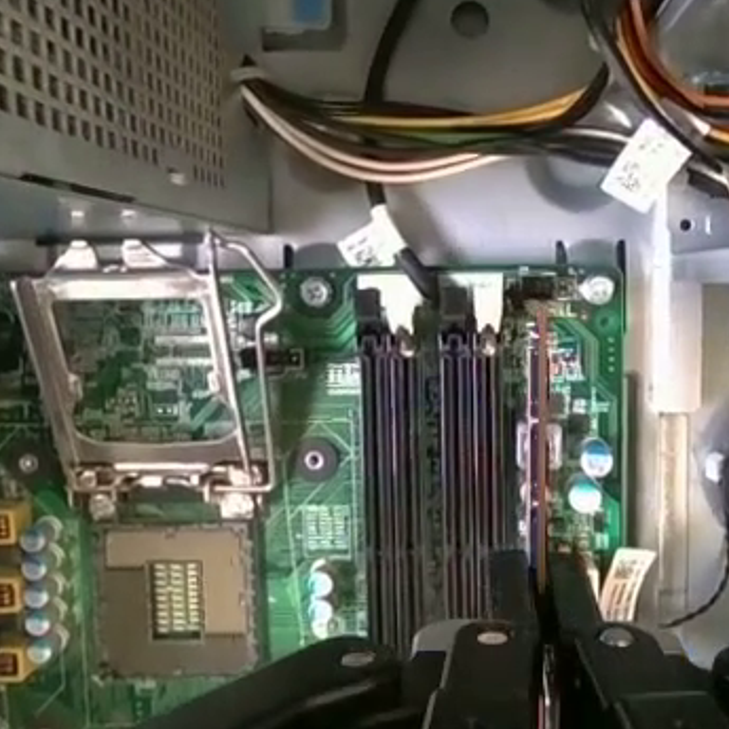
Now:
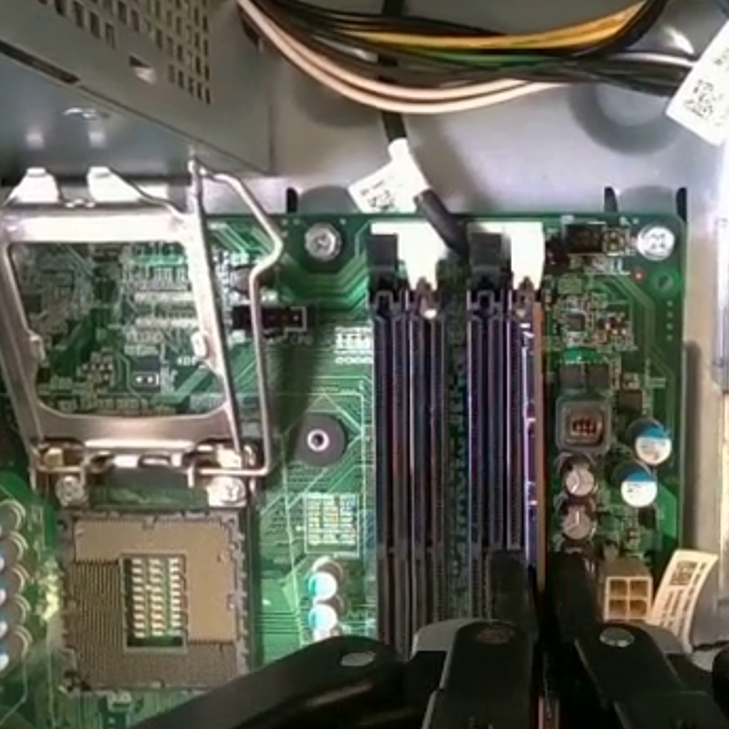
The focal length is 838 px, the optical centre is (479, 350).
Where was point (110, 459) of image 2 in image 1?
[137, 480]
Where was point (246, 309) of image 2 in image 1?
[252, 351]
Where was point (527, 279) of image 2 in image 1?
[488, 325]
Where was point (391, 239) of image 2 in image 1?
[374, 293]
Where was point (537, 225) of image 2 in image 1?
[498, 275]
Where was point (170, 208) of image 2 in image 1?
[189, 271]
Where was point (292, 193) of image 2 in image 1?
[289, 249]
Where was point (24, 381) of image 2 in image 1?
[63, 414]
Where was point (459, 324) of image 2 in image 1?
[434, 359]
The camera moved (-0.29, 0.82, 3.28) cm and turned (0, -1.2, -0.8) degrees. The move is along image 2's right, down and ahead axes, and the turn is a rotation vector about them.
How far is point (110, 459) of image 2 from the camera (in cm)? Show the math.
Same point in image 1: (137, 480)
Lens distortion: small
Without the rotation = (137, 480) rotated by (0, 1.2, 0.8) degrees = (156, 474)
Disparity in x = 156 − 110 = 46 px
Pixels from centre = 156 − 479 = -323 px
Depth = (focal length × move right − pixels from centre × move ahead) ÷ disparity = (838 × (-0.29) − (-323) × 3.28) ÷ 46 = (-243.02 − (-1059.44)) ÷ 46 = 816.42 ÷ 46 = 17.7 cm
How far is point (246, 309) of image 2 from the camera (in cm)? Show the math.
Same point in image 1: (252, 351)
Lens distortion: small
Without the rotation = (252, 351) rotated by (0, 1.2, 0.8) degrees = (271, 348)
Disparity in y = 348 − 309 = 39 px
Pixels from centre = 348 − 350 = -2 px
Depth = (focal length × move down − pixels from centre × move ahead) ÷ disparity = (838 × 0.82 − (-2) × 3.28) ÷ 39 = (687.16 − (-6.56)) ÷ 39 = 693.72 ÷ 39 = 17.8 cm
